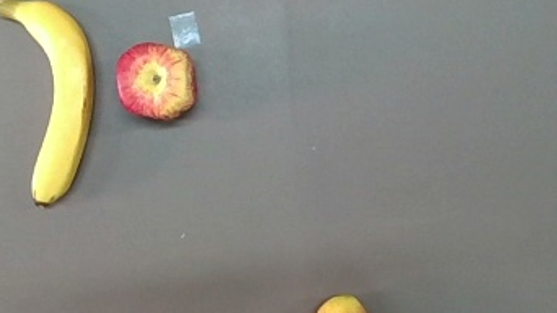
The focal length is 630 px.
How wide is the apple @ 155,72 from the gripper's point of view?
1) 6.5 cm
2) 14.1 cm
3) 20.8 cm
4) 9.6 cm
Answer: 1
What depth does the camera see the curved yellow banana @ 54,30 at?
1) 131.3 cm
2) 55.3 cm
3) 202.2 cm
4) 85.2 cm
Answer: 2
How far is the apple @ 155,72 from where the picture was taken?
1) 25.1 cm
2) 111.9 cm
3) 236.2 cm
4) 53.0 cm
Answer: 4
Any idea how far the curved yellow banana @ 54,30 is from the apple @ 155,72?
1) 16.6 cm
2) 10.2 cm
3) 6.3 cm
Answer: 2
